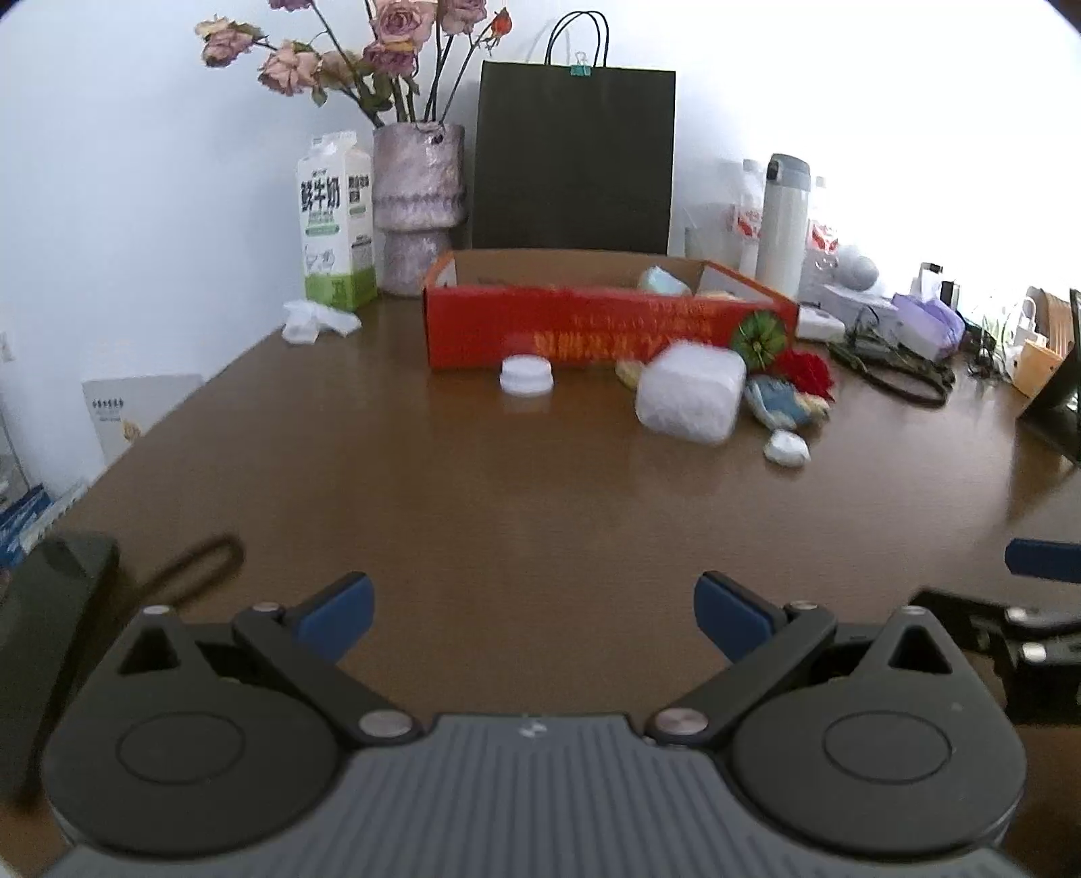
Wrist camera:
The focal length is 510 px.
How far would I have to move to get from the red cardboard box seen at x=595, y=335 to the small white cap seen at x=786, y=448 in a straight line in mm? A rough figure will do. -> About 178 millimeters apart.
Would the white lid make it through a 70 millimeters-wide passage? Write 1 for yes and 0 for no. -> 1
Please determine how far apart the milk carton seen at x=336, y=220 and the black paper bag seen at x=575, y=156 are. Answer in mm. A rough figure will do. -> ~304 millimeters
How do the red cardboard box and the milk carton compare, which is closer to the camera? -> The red cardboard box sits closer.
